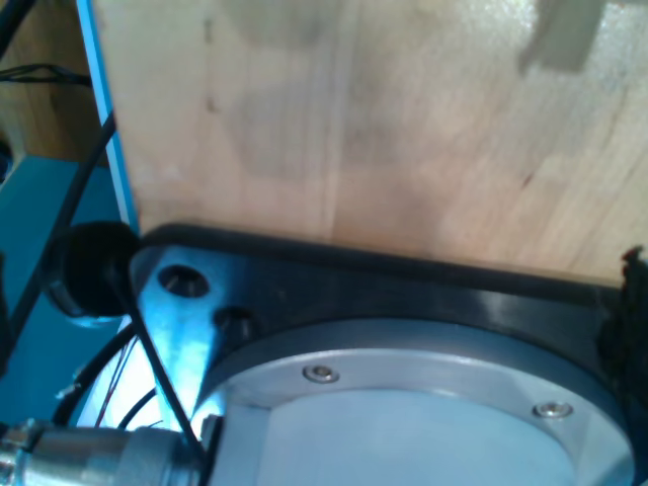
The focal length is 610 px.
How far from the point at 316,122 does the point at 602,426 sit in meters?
0.101

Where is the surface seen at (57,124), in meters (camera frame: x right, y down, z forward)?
(-0.470, -0.219, 1.105)

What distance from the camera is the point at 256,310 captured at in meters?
0.138

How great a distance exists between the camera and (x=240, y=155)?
11.2 centimetres

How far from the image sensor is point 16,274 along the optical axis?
1099mm

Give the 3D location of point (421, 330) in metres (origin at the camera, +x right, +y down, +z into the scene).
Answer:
(0.021, 0.018, 0.132)

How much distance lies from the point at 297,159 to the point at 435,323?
49mm

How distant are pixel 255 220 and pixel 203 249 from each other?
0.012m

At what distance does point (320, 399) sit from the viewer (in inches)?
5.65

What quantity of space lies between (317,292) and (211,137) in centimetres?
4.0

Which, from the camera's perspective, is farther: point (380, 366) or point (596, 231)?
point (380, 366)

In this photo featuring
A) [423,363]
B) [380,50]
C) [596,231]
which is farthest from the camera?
[423,363]

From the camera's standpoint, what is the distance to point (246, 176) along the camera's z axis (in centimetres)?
11.6

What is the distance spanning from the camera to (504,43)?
0.090 metres

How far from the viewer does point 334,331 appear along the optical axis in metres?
0.135

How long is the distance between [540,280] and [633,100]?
4.2cm

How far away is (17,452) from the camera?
146mm

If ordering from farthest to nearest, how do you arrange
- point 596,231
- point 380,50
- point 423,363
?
point 423,363 > point 596,231 > point 380,50

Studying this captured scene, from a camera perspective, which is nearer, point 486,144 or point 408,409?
point 486,144

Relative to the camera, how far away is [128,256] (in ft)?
0.471

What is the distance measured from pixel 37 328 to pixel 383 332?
1.094 m

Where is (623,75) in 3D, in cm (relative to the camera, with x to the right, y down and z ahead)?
(4.4, -2.5, 9.1)
